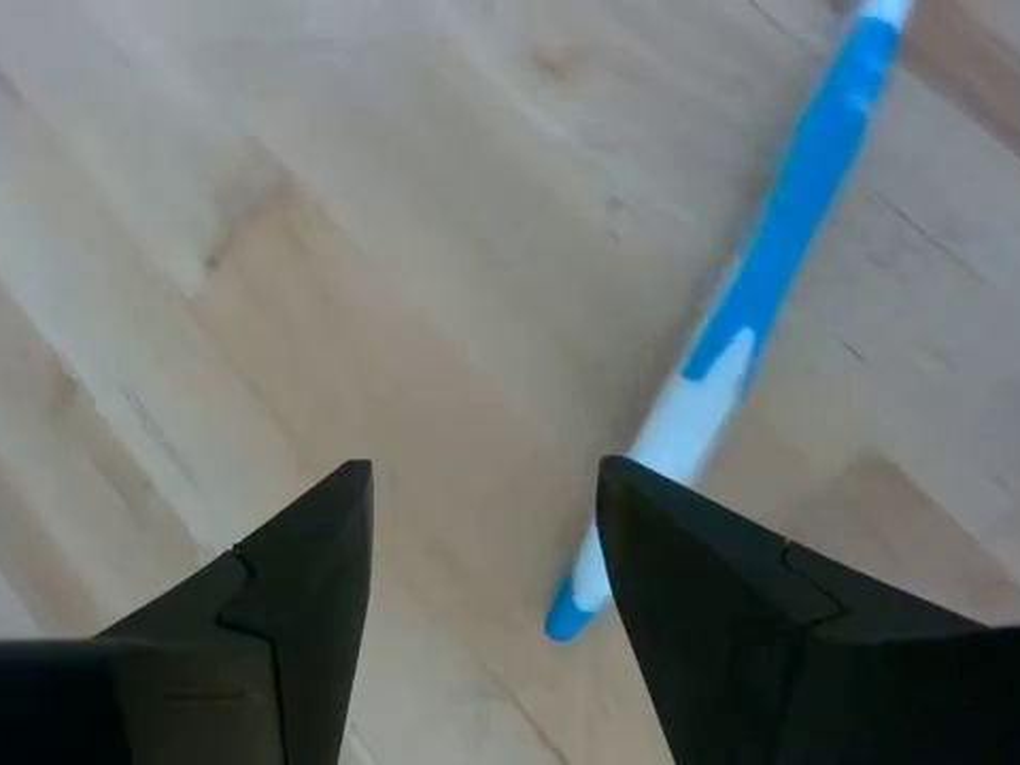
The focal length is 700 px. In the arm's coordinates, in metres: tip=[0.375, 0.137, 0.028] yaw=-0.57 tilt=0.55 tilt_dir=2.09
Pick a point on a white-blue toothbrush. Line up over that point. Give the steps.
White-blue toothbrush: pixel (755, 319)
Going straight down, the gripper lands at: (561, 452)
Gap right in the picture ≈ 0.034 m
Gap up in the picture ≈ 0.027 m
Picture right, in the arm's axes = (cos(yaw), sin(yaw)) = (cos(-0.57), sin(-0.57)) = (0.842, -0.540)
Picture up, in the arm's axes = (-sin(yaw), cos(yaw)) = (0.540, 0.842)
Move = gap right × picture right + gap up × picture up = 0.034 × (0.842, -0.540) + 0.027 × (0.540, 0.842) = (0.043, 0.004) m
Target = tip + move = (0.375, 0.137) + (0.043, 0.004) = (0.418, 0.141) m
Length of the move = √(0.043² + 0.004²) = 0.043 m
Lined up before moving (within 0.02 m)? 0.043 ≥ 0.02, so no
